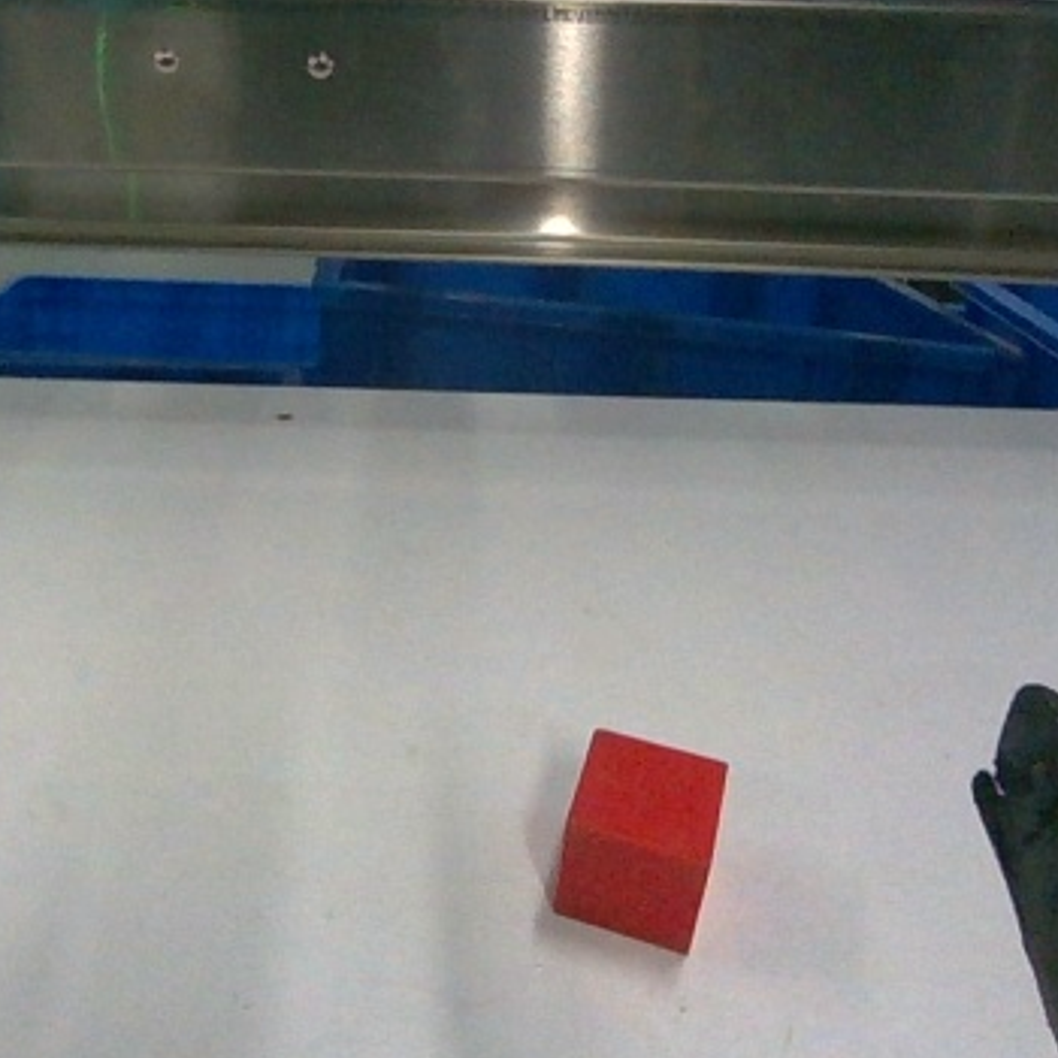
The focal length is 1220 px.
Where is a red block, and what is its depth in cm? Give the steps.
Pixel: (636, 835)
Edges: (615, 931), (664, 747)
Apparent size = sqrt((664 - 615)^2 + (931 - 747)^2) = 190 px
Real size ≈ 4.7 cm
Distance from the camera = focal length * real size / apparent size = 1220 * 4.7 / 190 = 30.2 cm
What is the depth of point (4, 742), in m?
0.36
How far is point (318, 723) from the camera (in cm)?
37.2
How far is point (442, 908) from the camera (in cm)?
31.3
